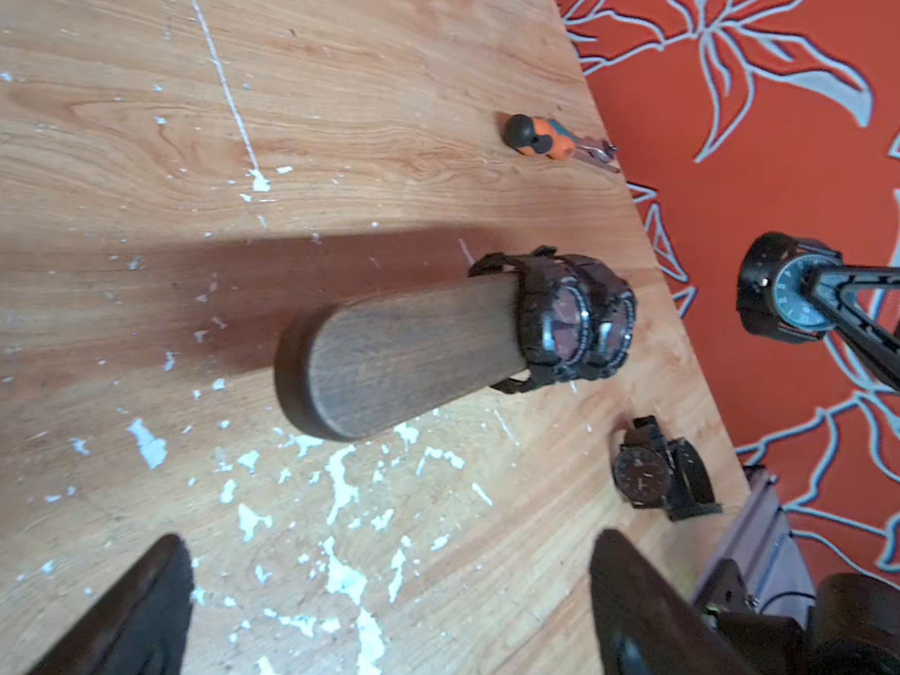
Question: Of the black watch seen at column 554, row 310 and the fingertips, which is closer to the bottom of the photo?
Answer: The fingertips

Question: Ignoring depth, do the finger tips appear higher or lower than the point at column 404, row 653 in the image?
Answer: Higher

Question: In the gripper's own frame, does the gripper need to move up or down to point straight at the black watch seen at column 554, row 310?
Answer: Down

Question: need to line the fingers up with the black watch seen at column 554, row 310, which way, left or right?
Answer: Right

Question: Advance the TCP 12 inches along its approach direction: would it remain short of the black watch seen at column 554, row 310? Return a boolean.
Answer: False

